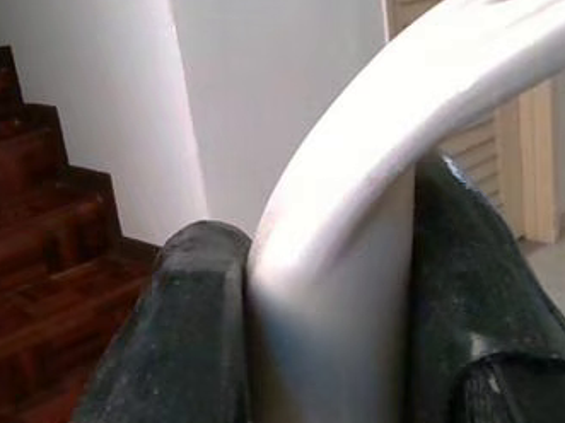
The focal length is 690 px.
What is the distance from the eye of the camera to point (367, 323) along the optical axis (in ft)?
0.247

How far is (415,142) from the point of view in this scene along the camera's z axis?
6.6 centimetres

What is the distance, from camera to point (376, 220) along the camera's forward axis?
2.80 inches

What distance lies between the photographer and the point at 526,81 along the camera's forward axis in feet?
0.217

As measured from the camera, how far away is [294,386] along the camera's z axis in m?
0.079

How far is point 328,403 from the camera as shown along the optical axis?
8.0 cm

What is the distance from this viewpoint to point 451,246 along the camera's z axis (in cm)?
7.6

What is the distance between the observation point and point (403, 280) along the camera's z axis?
0.076 metres
